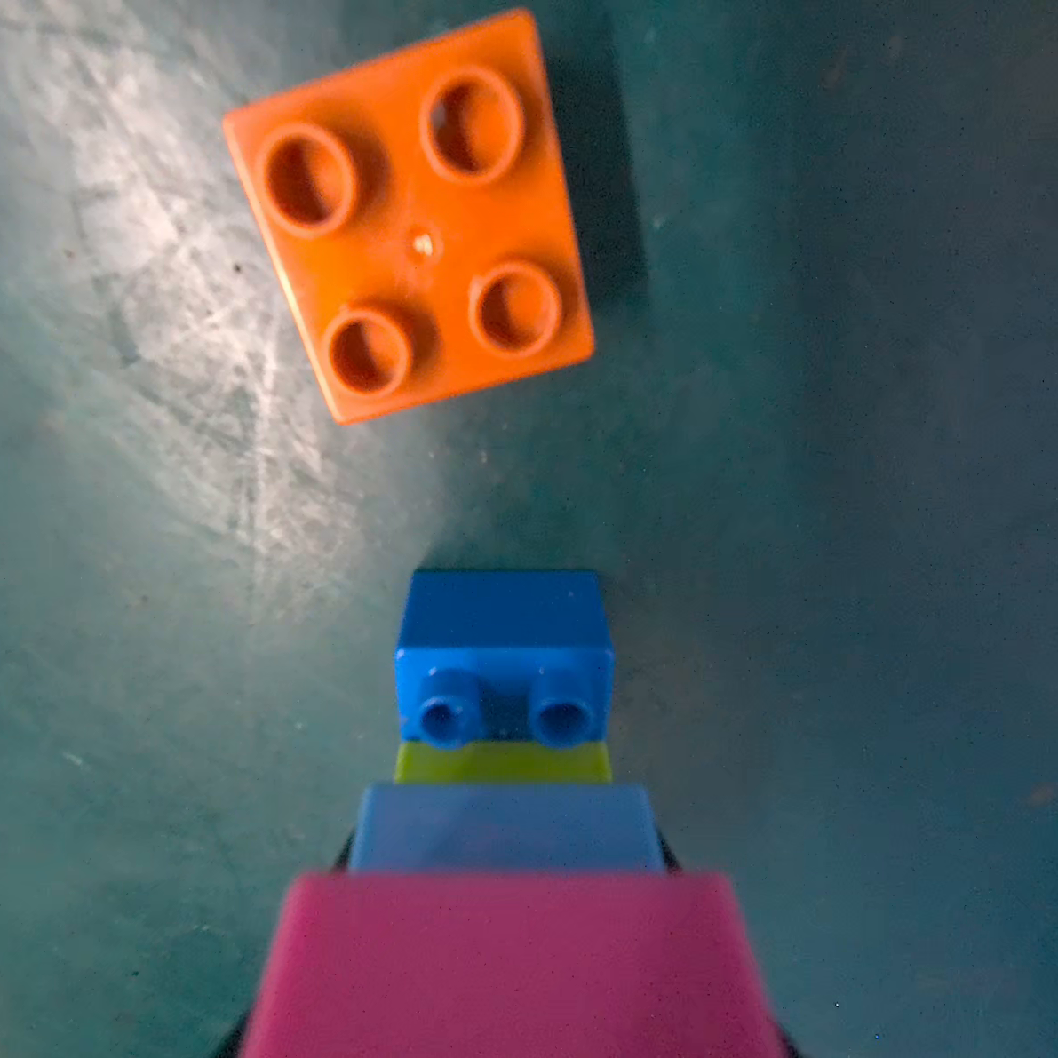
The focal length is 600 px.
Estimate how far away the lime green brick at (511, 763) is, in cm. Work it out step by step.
True span ≈ 3.1 cm
Endpoints: (396, 763), (609, 763)
Span in pixels = 609 - 396 = 213 px
Depth = focal length × true span / span in pixels = 600 × 3.1 / 213 = 8.7 cm
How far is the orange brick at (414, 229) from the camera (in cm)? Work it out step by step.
True span ≈ 3.3 cm
Endpoints: (279, 275), (564, 180)
Span in pixels = √((564 - 279)² + (275 - 180)²) = 300 px
Depth = focal length × true span / span in pixels = 600 × 3.3 / 300 = 6.6 cm
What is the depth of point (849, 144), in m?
0.08
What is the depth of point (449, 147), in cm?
6.2
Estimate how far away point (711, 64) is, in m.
0.07
